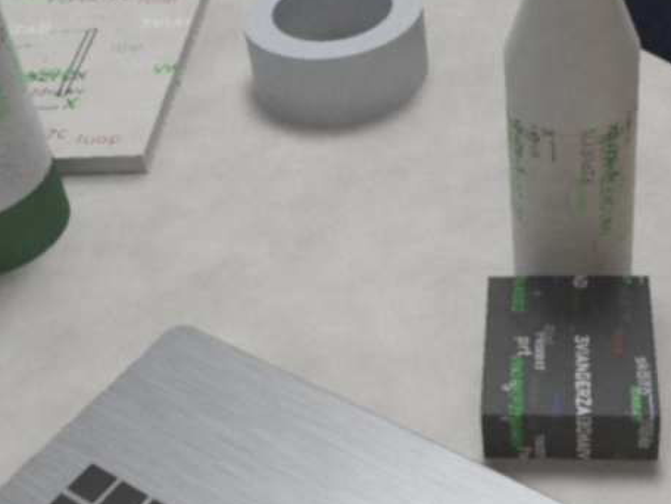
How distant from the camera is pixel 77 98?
78.3cm

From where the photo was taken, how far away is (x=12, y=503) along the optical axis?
55.1 centimetres

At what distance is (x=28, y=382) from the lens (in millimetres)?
622

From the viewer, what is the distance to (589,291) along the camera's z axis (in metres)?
0.576

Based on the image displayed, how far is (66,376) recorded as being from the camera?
622 mm

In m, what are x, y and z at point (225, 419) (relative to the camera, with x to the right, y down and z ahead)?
(-0.050, 0.076, 0.571)

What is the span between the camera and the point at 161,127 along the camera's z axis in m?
0.770

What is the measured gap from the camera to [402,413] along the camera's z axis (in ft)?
1.886

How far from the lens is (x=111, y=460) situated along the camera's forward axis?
0.562 meters

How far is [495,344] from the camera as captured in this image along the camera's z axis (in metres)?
0.558

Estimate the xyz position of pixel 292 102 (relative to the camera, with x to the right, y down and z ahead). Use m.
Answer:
(-0.026, -0.091, 0.750)
